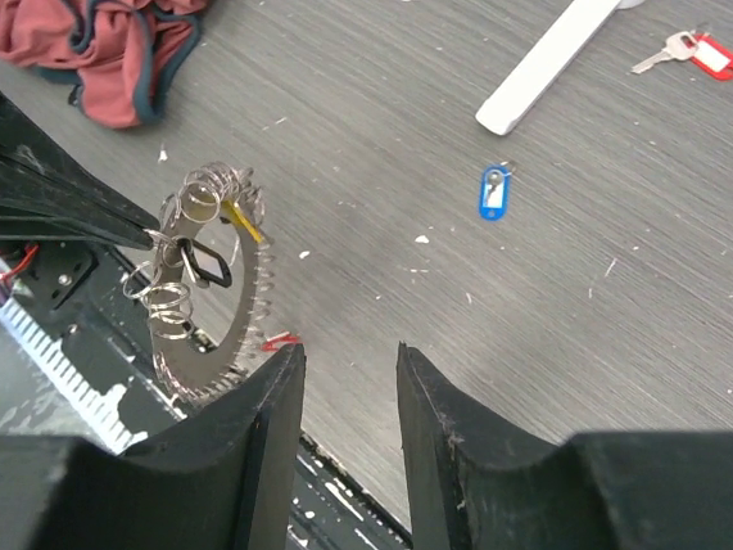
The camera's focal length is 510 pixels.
Suppose the image is mirrored top-to-bottom; is the red tag at <715, 59> then positioned lower in it than the blue-tagged key at <496, 181>?
yes
Of the plain silver key at <681, 45> and the blue-tagged key at <496, 181>, how many sit further right in the photo than the blue-tagged key at <496, 181>: one or none?
one
If you had to point to where the red tag at <715, 59> isn't, would you point right or left of centre?
left
Which would a vertical shutter slit moving right-to-left across the frame expose first, the plain silver key at <681, 45> or the blue-tagged key at <496, 181>?
the plain silver key
Of the left or right border of the picture, which does the red tag at <715, 59> sit away from?
left
